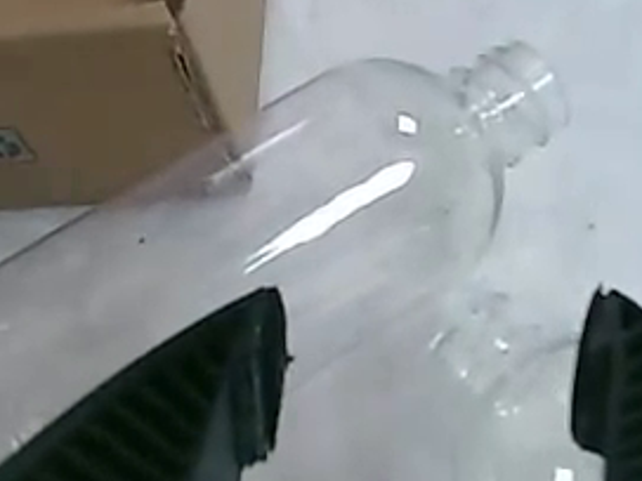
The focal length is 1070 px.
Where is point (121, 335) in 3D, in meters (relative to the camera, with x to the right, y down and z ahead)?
(-0.035, 0.017, 0.192)

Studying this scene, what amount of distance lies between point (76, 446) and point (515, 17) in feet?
0.474

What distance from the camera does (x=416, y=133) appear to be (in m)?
0.200

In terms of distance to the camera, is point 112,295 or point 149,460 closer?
point 149,460

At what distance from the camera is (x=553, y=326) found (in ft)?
0.612

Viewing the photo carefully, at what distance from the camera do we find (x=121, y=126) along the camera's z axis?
0.185 meters

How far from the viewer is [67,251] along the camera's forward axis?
7.88 inches

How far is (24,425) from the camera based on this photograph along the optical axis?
0.187 m

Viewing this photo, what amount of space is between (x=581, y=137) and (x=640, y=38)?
0.026m

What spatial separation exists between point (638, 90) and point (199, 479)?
133mm

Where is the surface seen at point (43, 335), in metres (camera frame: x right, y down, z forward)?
(-0.050, 0.017, 0.194)

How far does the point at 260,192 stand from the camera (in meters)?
0.197

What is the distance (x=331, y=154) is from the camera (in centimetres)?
19.8

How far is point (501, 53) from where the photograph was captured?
0.213m

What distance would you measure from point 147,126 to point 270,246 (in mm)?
31

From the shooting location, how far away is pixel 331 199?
0.196 metres

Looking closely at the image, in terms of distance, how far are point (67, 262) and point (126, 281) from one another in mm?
13

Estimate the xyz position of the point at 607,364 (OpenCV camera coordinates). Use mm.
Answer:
(32, 14, 119)

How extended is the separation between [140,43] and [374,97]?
0.180ft

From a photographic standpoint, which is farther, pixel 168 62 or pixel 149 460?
pixel 168 62
